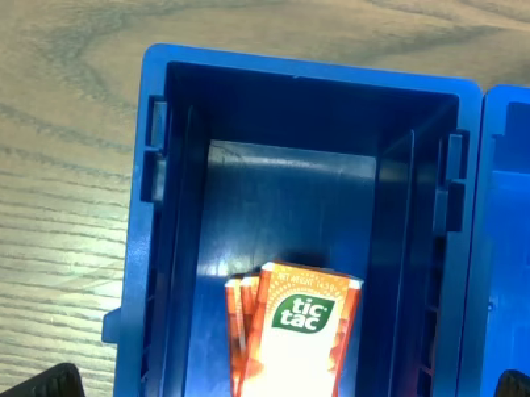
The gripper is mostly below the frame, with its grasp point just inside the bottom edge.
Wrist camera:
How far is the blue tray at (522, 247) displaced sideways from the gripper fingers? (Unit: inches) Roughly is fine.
4 inches right.
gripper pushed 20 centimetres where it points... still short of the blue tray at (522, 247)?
No.
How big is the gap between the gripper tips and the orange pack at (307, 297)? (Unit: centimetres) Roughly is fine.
~6 centimetres.
